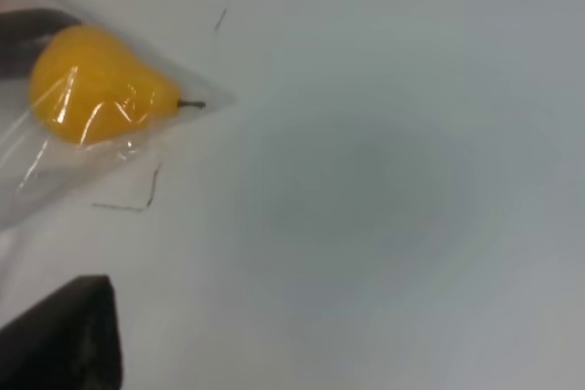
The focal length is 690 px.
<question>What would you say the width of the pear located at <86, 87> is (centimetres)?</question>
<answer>I'd put it at 8.3 cm.</answer>
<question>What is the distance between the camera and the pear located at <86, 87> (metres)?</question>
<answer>It's 0.469 m away.</answer>
